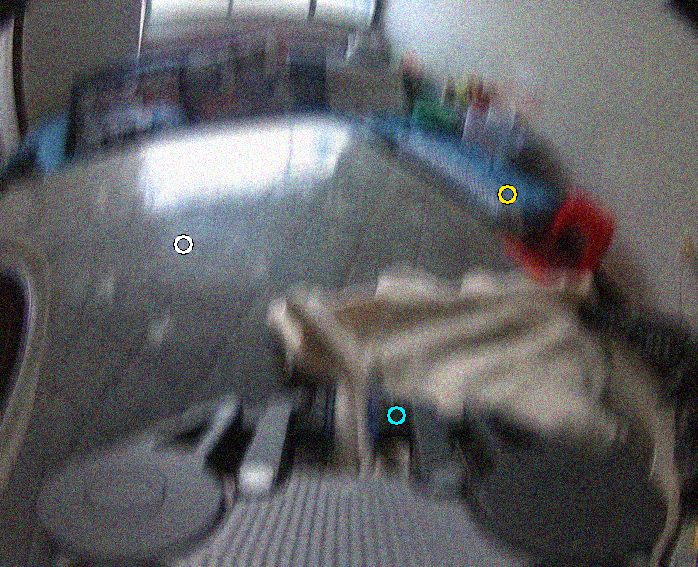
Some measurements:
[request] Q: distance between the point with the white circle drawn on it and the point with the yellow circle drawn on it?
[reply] Roughly 1429 mm
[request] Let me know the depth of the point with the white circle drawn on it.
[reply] Roughly 251 mm
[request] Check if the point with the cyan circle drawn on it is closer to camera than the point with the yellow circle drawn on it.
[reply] Yes
